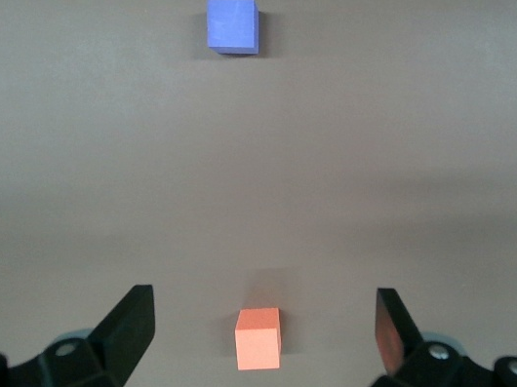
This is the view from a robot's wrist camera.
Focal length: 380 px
To grasp the orange block at [258, 338], what opening width is needed? Give it in cm.
Roughly 6.5 cm.

The purple block at [233, 25] — depth? Give it in cm.
The purple block at [233, 25] sits about 47.5 cm away.

What's the length of the vector from the orange block at [258, 338] to the purple block at [233, 25]? Give it in cm.
It's about 43.3 cm.

